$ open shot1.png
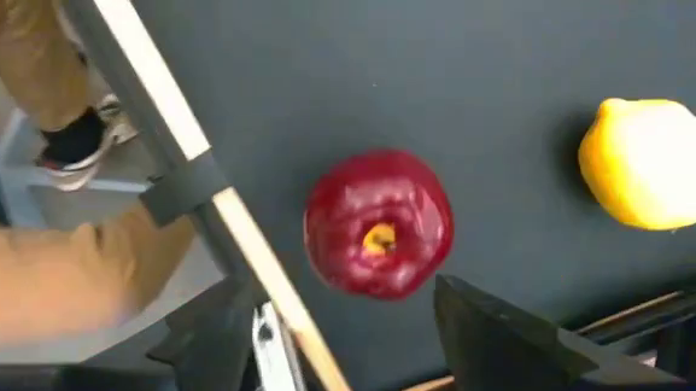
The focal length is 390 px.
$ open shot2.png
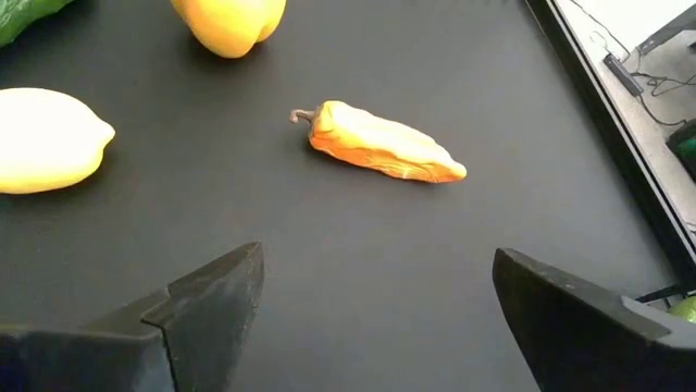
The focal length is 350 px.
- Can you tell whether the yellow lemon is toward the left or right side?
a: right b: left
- b: left
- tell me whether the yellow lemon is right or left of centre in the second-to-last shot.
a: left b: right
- b: right
